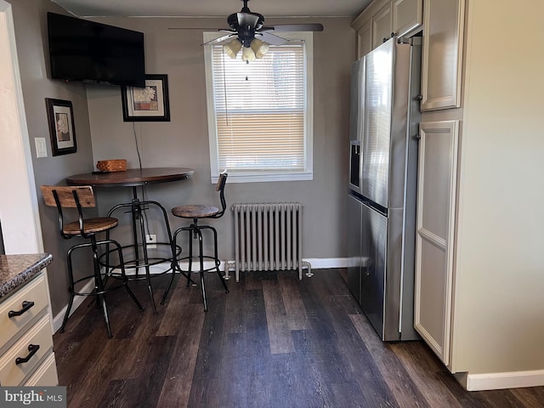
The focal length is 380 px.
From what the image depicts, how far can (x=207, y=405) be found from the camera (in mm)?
1916

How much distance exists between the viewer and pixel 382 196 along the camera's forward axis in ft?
7.71

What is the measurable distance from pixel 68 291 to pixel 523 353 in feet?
9.68

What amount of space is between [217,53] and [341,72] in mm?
1157

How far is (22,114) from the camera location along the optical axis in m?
2.32

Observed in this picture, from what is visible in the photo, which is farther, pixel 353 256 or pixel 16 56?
pixel 353 256

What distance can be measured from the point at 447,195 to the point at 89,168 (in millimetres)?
2943

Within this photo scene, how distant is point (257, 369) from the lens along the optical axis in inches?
87.0

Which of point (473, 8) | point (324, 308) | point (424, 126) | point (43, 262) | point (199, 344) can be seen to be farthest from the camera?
point (324, 308)

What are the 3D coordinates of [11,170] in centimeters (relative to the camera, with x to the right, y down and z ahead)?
(-160, -21, 233)

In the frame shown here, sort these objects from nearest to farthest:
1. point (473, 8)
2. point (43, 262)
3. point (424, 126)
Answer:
1. point (43, 262)
2. point (473, 8)
3. point (424, 126)

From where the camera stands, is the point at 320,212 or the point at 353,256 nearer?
the point at 353,256

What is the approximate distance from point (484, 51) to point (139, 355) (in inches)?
98.7

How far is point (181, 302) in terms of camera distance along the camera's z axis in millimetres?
3102

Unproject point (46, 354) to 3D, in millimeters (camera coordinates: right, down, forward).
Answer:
(-833, 557, 1397)

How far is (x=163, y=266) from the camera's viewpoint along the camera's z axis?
374 centimetres

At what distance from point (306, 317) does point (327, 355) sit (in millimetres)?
511

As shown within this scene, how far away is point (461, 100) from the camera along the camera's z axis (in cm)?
176

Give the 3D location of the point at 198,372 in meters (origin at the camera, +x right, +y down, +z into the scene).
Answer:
(-0.43, 0.98, 2.19)

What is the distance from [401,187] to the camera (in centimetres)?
225

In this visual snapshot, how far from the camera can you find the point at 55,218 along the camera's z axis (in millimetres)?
2701

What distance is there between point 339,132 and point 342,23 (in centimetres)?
98

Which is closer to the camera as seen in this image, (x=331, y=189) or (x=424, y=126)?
(x=424, y=126)
